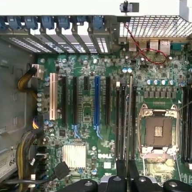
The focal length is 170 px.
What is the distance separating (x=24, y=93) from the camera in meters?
0.315

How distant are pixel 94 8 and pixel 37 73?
18.0 cm

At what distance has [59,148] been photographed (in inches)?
13.46

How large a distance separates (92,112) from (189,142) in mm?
189

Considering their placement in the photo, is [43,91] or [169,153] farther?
[43,91]

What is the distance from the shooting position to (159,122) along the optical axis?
1.039 ft

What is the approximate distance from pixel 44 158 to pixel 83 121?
10.4 centimetres

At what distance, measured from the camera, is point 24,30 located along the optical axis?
23.1 cm

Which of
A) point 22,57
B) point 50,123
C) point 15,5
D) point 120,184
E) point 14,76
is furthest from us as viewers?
point 50,123

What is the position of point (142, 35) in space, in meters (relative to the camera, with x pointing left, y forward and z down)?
(-0.075, 0.277, -0.098)

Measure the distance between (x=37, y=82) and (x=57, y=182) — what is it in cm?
19.8

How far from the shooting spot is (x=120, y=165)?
12.5cm

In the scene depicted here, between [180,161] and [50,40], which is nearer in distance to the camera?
[50,40]

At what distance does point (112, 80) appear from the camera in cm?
32.8

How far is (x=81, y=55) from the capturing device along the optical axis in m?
0.335

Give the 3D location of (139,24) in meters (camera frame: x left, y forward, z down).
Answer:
(-0.058, 0.233, -0.097)

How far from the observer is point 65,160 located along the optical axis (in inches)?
12.93

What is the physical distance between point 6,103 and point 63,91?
0.318ft

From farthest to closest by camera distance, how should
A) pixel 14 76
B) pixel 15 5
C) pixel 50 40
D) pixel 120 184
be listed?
1. pixel 14 76
2. pixel 50 40
3. pixel 15 5
4. pixel 120 184

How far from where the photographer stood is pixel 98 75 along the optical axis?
0.331m

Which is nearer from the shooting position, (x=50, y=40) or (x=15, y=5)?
(x=15, y=5)

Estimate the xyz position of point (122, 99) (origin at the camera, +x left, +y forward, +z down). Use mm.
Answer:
(-49, 324, 6)

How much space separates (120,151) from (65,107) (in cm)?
13.2
